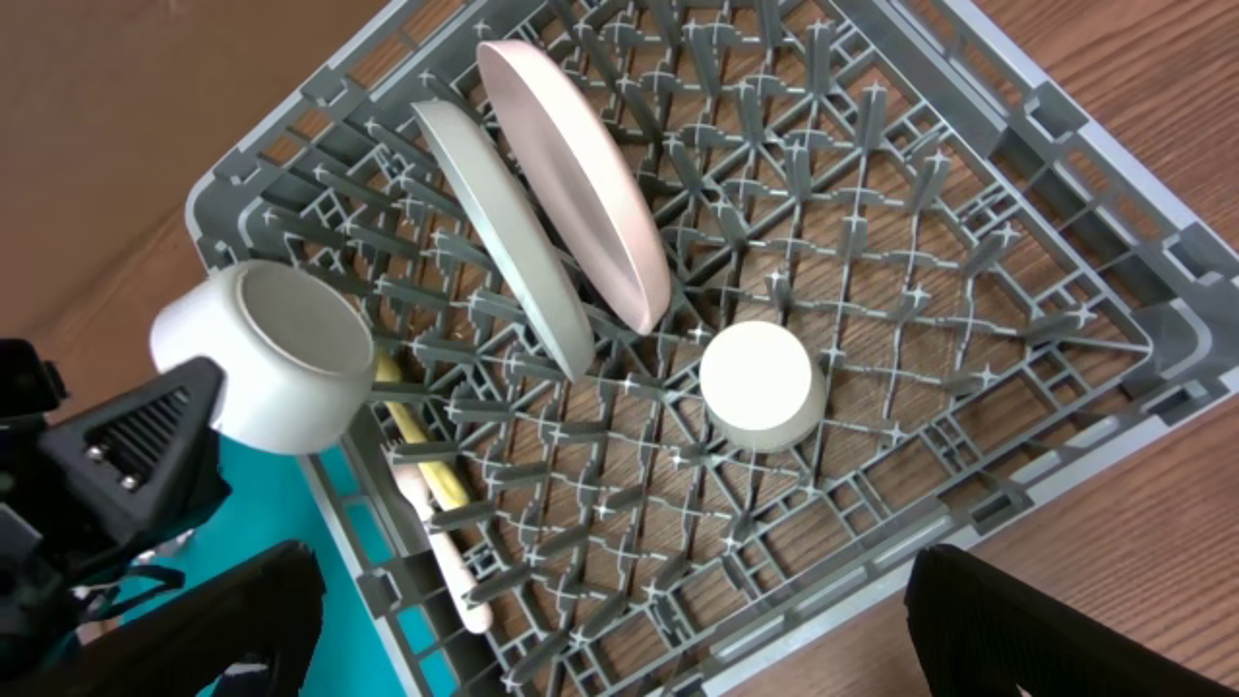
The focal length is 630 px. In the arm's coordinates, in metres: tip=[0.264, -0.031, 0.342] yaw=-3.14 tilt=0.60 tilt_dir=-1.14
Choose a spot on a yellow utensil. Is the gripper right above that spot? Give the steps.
Yellow utensil: pixel (446, 484)
Where the gripper would land: (751, 455)
Offset right in the picture ≈ -0.217 m
Offset up in the picture ≈ -0.028 m
Picture right, in the arm's axes = (cos(yaw), sin(yaw)) = (cos(-3.14), sin(-3.14)) = (-1.000, -0.002)
Picture up, in the arm's axes = (-sin(yaw), cos(yaw)) = (0.002, -1.000)
Move = offset right × picture right + offset up × picture up = -0.217 × (-1.000, -0.002) + (-0.028) × (0.002, -1.000) = (0.217, 0.028) m
New position = tip + move = (0.264, -0.031) + (0.217, 0.028) = (0.481, -0.003) m
Length of the move = √(0.217² + 0.028²) = 0.219 m
Lined up (within 0.02 m)? 0.219 ≥ 0.02, so no
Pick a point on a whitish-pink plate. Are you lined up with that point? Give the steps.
Whitish-pink plate: pixel (566, 151)
Where the gripper would land: (751, 455)
Offset right in the picture ≈ -0.070 m
Offset up in the picture ≈ 0.142 m
Picture right, in the arm's axes = (cos(yaw), sin(yaw)) = (cos(-3.14), sin(-3.14)) = (-1.000, -0.002)
Picture up, in the arm's axes = (-sin(yaw), cos(yaw)) = (0.002, -1.000)
Move = offset right × picture right + offset up × picture up = -0.070 × (-1.000, -0.002) + 0.142 × (0.002, -1.000) = (0.070, -0.142) m
New position = tip + move = (0.264, -0.031) + (0.070, -0.142) = (0.334, -0.173) m
Length of the move = √(0.070² + (-0.142)²) = 0.158 m
Lined up (within 0.02 m)? 0.158 ≥ 0.02, so no
